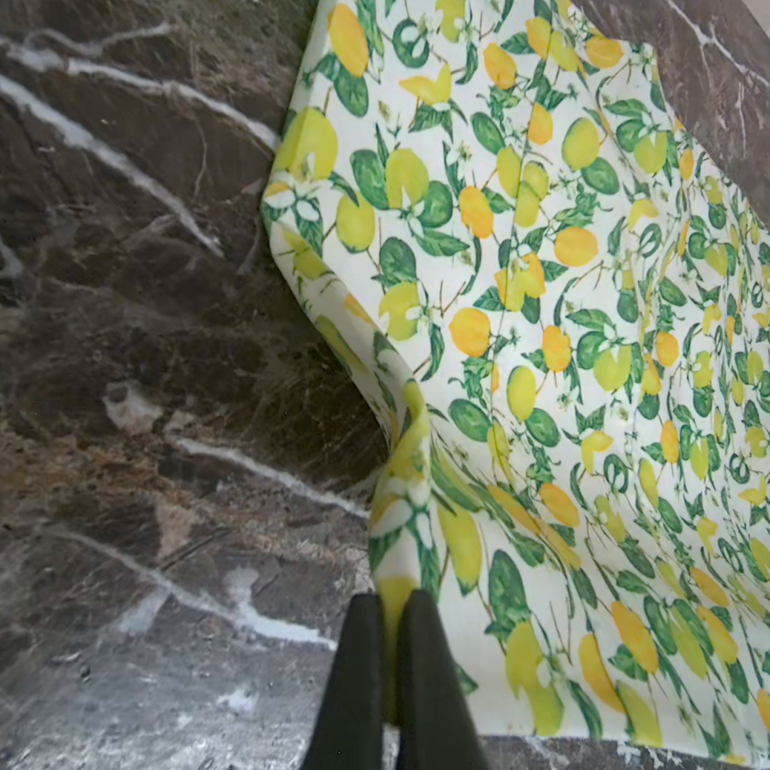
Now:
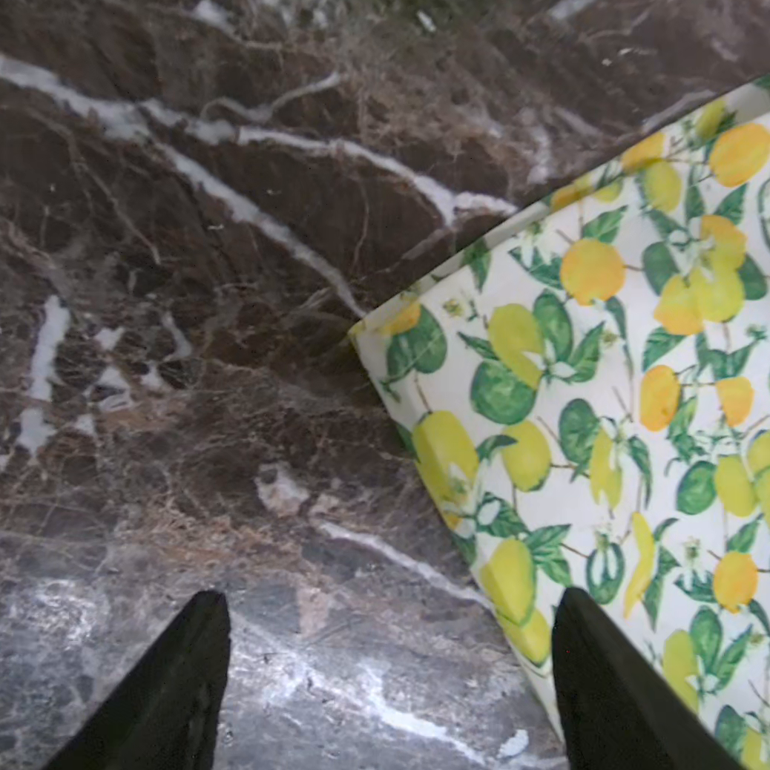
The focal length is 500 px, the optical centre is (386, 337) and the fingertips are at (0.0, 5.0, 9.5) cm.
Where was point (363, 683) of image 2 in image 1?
[232, 596]
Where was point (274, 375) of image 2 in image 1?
[118, 295]
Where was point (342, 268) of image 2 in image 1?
[183, 197]
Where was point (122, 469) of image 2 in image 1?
out of view
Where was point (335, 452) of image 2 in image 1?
[188, 369]
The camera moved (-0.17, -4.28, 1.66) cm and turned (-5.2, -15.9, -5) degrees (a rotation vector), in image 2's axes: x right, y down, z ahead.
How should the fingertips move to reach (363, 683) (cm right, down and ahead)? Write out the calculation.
In image 1: (232, 596)
Lens distortion: small
Corrected for the turn = (232, 596) rotated by (5.2, 15.9, 5) degrees = (360, 523)
Shift in y = 523 − 683 = -160 px
Pixels from centre = 523 − 337 = 186 px
Depth = (focal length × move down − pixels from centre × move ahead) ÷ shift = (500 × (-4.28) − 186 × 1.66) ÷ (-160) = (-2140 − 308.76) ÷ (-160) = -2448.76 ÷ (-160) = 15.3 cm
Right of the camera ≈ -0.7 cm
Down from the camera ≈ 9.9 cm
Offset = (right, down, depth) − fingertips = (-0.7, 9.9, 15.3) − (0.0, 5.0, 9.5) = (-0.7, 4.9, 5.8) cm
Between the fingers? no
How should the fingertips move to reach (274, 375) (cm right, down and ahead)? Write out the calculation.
In image 1: (118, 295)
Lens distortion: small
Corrected for the turn = (118, 295) rotated by (5.2, 15.9, 5) degrees = (281, 239)
Shift in y = 239 − 375 = -136 px
Pixels from centre = 239 − 337 = -98 px
Depth = (focal length × move down − pixels from centre × move ahead) ÷ shift = (500 × (-4.28) − (-98) × 1.66) ÷ (-136) = (-2140 − (-162.68)) ÷ (-136) = -1977.32 ÷ (-136) = 14.5 cm
Right of the camera = (x − centre x) × depth ÷ focal length = (274 − 386) × 14.5 ÷ 500 = -3.2 cm
Down from the camera = (y − centre y) × depth ÷ focal length = (375 − 337) × 14.5 ÷ 500 = 1.1 cm
Offset = (right, down, depth) − fingertips = (-3.2, 1.1, 14.5) − (0.0, 5.0, 9.5) = (-3.2, -3.9, 5.0) cm
Between the fingers? no
